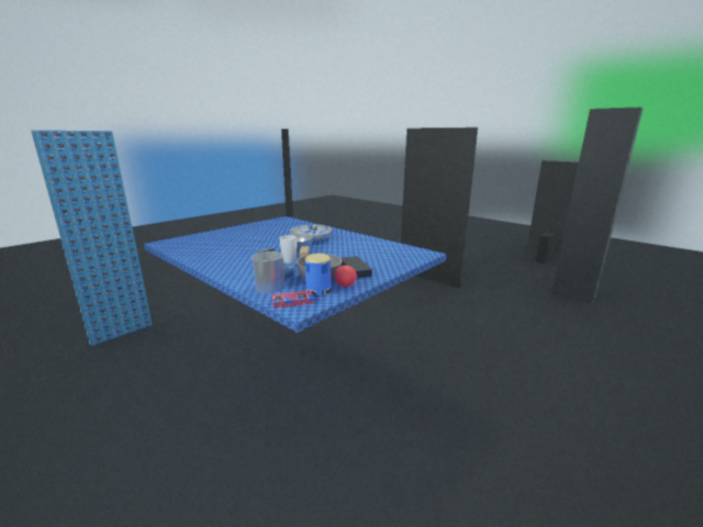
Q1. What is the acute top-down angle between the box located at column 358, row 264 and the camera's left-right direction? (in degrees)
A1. 71

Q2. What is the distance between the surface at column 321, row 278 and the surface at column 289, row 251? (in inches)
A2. 13

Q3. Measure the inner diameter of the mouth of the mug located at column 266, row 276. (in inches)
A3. 4

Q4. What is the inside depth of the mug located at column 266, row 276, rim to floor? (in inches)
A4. 4

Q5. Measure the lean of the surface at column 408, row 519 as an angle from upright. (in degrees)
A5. 90

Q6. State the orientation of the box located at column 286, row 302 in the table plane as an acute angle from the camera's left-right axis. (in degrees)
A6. 15

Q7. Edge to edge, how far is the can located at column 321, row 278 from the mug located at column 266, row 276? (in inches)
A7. 3

